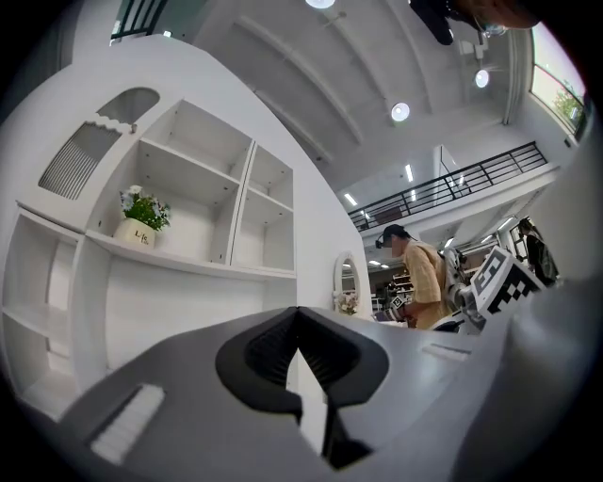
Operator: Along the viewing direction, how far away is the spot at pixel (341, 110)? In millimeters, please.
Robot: 3556 millimeters, roughly.
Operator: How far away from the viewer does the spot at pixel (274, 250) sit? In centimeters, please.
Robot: I'd say 71.4 centimeters.
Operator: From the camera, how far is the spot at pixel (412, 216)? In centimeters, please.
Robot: I'd say 334.1 centimeters.
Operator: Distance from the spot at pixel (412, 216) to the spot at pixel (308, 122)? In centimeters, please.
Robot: ~441.8 centimeters
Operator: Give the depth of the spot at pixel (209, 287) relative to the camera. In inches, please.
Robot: Looks like 21.1 inches.
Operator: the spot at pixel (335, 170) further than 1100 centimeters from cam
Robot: no
